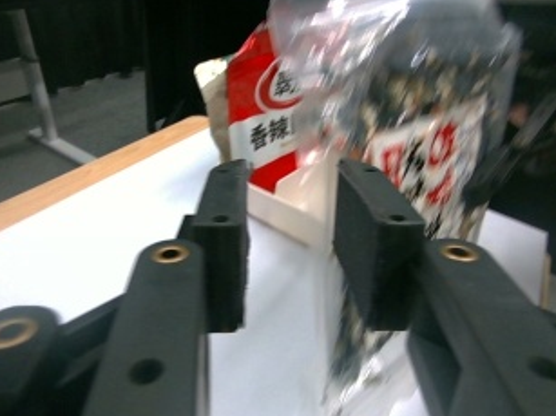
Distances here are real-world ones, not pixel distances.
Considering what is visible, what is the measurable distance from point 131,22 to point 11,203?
2.36 meters

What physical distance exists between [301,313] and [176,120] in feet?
4.42

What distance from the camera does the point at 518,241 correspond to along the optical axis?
1.604 feet

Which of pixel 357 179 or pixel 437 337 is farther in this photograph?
pixel 357 179

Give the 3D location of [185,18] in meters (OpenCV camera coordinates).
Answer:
(-0.316, -0.646, 1.334)

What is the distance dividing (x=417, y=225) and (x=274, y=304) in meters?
0.30

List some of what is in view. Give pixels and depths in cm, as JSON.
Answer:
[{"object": "red box", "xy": [270, 94], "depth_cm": 40.8}]

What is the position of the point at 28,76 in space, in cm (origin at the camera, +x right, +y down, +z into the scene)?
(-103.8, -54.5, 159.7)

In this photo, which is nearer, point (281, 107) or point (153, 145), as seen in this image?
point (281, 107)

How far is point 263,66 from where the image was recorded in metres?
0.38

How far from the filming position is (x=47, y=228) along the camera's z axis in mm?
417

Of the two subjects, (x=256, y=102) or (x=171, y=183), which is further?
(x=171, y=183)

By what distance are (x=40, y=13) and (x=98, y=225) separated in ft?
6.98

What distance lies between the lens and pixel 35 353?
0.05m

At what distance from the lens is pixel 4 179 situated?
1.56 metres

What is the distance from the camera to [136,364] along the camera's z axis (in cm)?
5.2

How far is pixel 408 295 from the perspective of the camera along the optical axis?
8.4 cm

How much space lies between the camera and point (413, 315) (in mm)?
82
